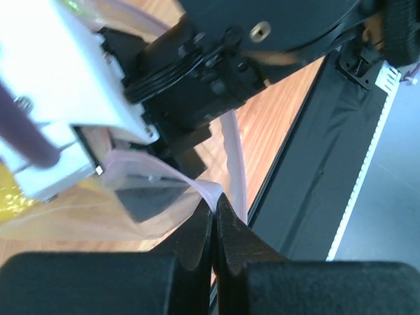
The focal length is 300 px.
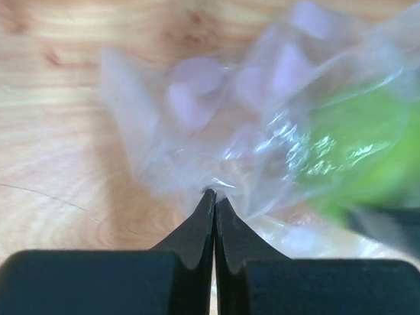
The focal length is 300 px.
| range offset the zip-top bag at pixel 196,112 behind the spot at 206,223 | 2.7 inches |
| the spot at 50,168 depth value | 6.0 inches |
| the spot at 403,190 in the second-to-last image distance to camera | 17.4 inches |
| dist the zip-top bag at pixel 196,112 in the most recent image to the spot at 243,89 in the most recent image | 1.3 inches |
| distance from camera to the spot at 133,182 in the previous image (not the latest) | 6.0 inches |
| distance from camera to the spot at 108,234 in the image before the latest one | 11.7 inches |
